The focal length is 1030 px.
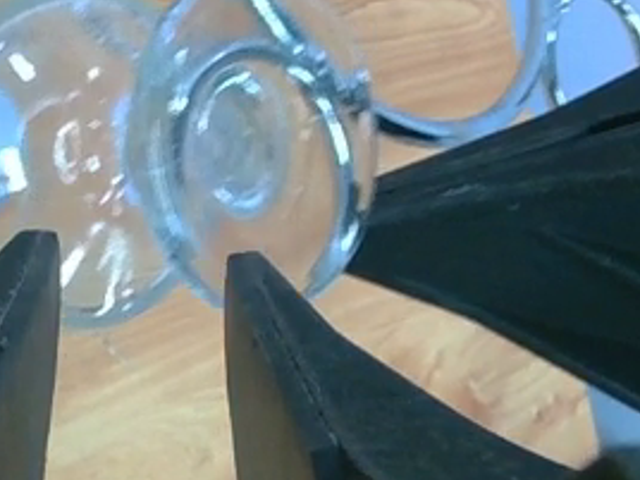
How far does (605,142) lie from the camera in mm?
177

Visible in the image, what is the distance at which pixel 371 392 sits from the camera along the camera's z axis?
0.095 metres

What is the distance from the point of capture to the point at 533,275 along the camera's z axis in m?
0.189

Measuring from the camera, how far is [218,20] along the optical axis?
0.547 ft

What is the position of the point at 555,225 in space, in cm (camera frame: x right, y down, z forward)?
(3.8, -0.3, 18.1)

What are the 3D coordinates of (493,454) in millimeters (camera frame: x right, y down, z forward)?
(12, 16, 82)

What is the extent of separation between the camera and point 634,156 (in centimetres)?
17.3

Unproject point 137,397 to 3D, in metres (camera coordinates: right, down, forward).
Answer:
(-0.082, 0.069, 0.457)

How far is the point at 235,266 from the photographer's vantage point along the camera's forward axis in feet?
0.443

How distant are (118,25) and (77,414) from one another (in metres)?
0.291

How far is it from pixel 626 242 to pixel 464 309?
3.1 cm

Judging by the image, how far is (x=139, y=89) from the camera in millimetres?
162

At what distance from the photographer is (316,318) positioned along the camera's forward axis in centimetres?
11.6

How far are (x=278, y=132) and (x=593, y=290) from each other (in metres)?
0.062

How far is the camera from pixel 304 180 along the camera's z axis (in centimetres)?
17.3

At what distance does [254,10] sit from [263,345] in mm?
79

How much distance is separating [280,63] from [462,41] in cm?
56.9
